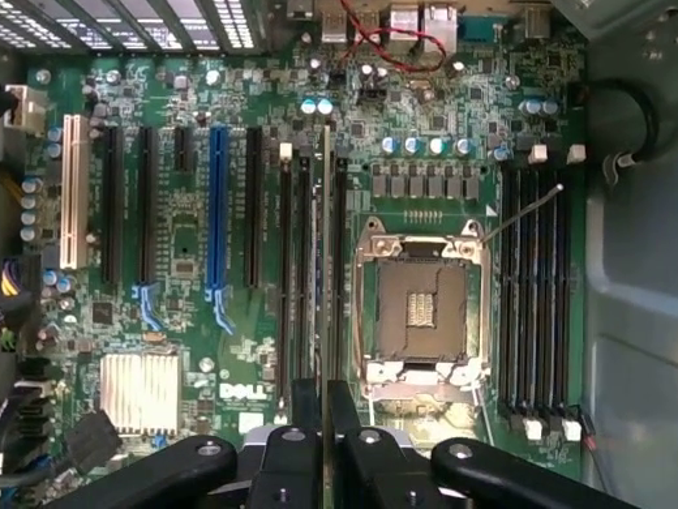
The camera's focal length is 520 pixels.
the CPU socket grasp width (centimeters) = 7.6
the CPU socket z distance from camera (centimeters) = 29.0
